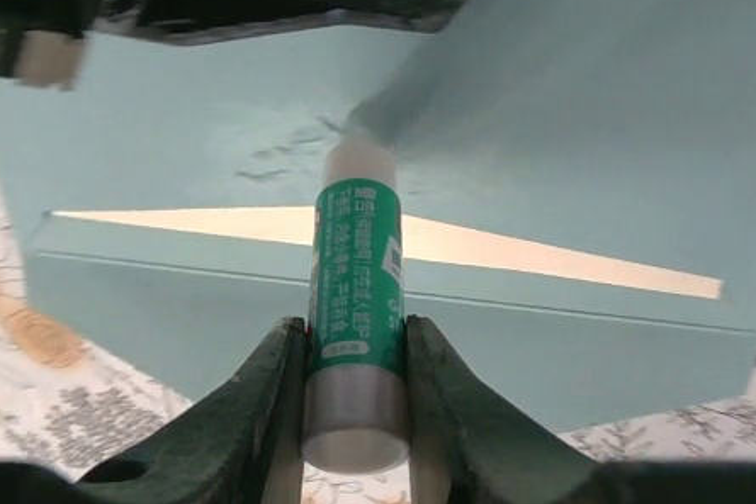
how far is the thin cream strip at <440, 241> from the glue stick at <355, 401> in real life
Report lengths in inches. Reply in plain English. -> roughly 3 inches
